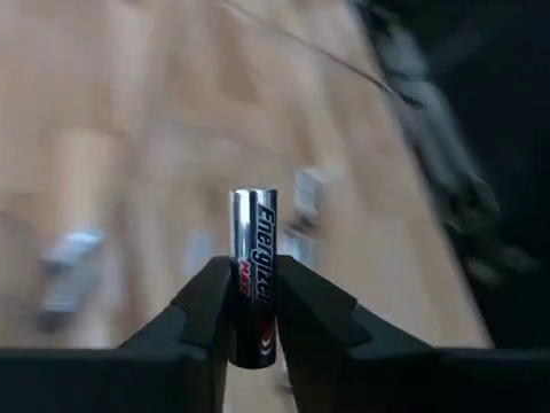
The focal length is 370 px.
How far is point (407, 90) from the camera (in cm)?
45.6
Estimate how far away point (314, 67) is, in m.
0.414
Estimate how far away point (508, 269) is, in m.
0.362
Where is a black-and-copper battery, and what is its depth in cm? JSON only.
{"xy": [251, 355], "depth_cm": 9.4}
